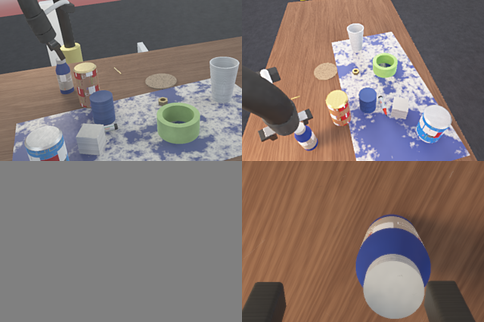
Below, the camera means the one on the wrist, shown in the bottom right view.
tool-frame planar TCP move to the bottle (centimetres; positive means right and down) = [1.9, -0.6]
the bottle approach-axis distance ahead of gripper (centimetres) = 1.0
